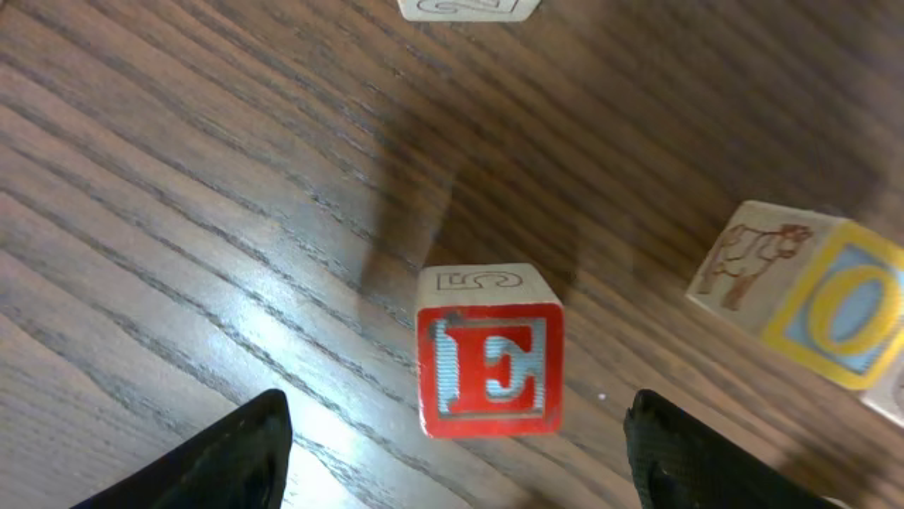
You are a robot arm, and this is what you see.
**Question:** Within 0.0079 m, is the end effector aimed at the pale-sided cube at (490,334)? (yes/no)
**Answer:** No

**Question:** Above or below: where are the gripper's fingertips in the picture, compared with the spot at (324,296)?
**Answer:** Below

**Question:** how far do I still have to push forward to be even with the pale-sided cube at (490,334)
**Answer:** 0.005 m

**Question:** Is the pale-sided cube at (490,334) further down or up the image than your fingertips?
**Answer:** Up

